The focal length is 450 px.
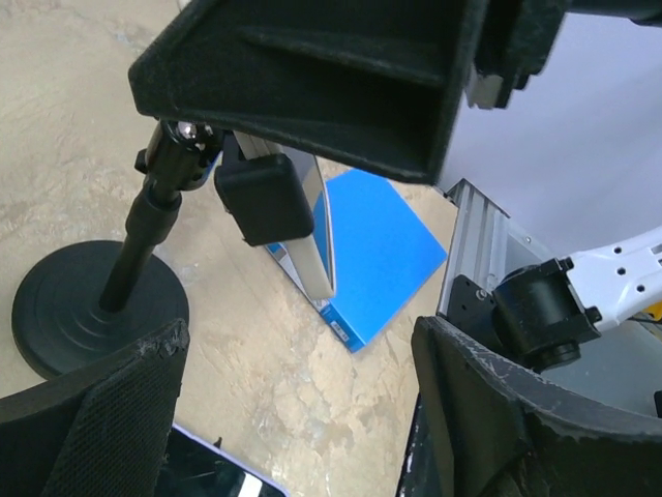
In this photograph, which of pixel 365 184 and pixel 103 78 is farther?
pixel 365 184

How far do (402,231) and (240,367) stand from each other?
27.2cm

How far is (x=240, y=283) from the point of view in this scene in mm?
390

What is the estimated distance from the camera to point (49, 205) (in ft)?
1.101

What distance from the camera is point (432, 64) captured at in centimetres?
9.0

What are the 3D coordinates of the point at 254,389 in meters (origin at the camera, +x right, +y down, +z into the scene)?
(-0.060, 0.111, 0.347)

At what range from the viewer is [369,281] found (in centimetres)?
45.6

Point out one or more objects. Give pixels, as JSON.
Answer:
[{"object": "edge-on phone", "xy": [322, 238]}]

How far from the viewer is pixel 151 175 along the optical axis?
0.652ft

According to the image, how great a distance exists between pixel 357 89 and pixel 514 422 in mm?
78

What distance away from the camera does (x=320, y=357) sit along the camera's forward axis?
0.394 meters

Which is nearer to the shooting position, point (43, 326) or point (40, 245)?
point (43, 326)

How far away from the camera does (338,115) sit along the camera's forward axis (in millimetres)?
108

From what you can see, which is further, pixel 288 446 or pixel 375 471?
pixel 375 471

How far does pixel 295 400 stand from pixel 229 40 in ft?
1.020

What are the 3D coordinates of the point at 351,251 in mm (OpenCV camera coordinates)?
(21, 3, 465)

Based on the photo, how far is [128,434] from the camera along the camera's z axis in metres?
0.103

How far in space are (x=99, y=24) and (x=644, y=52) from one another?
0.599 metres
